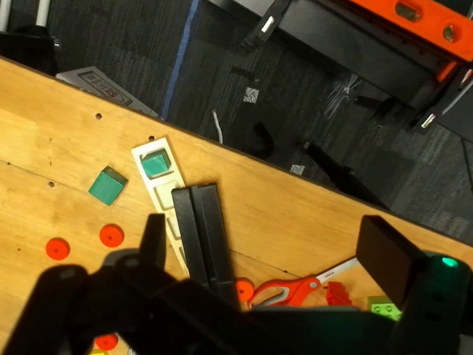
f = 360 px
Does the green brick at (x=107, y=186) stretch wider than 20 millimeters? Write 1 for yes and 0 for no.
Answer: 1
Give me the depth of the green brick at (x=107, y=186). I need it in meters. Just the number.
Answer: 0.518
